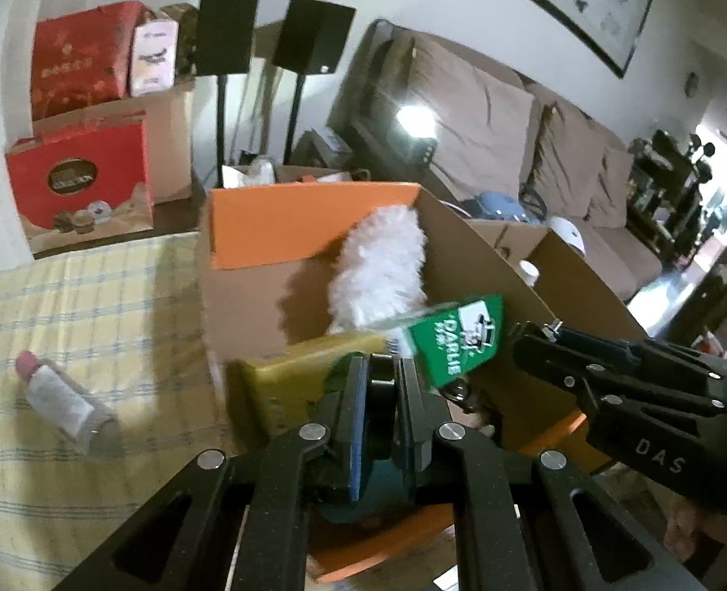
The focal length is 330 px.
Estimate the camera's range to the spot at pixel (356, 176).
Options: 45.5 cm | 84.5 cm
84.5 cm
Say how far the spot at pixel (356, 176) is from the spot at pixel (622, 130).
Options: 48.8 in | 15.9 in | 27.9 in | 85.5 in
85.5 in
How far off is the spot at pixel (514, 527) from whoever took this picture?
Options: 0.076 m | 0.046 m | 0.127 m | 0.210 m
0.046 m
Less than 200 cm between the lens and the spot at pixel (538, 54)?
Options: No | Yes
Yes
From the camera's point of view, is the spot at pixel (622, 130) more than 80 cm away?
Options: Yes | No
Yes
